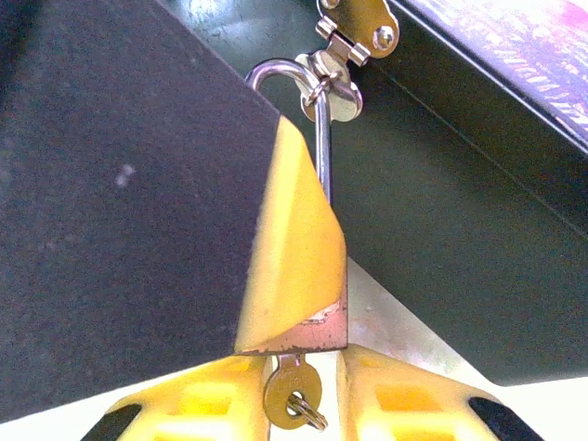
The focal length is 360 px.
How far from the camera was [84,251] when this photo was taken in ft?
0.118

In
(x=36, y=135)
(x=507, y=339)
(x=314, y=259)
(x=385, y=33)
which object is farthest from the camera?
(x=507, y=339)

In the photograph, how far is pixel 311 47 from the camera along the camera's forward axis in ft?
0.342

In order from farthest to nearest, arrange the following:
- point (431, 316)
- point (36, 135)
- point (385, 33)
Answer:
point (431, 316), point (385, 33), point (36, 135)

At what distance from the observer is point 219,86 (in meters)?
0.046

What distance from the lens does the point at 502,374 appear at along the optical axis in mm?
140

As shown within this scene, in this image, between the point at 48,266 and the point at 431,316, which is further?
the point at 431,316

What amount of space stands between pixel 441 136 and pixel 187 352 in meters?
0.083

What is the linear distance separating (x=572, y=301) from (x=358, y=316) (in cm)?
7.8

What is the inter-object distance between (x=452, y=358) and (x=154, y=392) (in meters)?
0.136

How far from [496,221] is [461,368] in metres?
0.085

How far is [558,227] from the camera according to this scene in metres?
0.094

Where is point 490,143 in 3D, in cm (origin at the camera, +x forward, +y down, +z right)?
(9.5, -2.1, 5.2)

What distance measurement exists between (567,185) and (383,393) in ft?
0.223

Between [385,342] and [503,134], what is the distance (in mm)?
99

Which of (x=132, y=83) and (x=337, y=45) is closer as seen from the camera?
(x=132, y=83)

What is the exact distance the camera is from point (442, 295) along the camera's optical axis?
0.454ft

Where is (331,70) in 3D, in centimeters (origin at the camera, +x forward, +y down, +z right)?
(9.1, -3.8, 0.9)

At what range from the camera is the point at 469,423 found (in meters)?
0.056

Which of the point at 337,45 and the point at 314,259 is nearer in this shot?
the point at 314,259

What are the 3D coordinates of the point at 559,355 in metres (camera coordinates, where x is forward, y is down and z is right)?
(0.115, 0.044, 0.086)

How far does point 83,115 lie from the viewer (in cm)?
3.6

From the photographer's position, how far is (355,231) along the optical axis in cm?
15.4
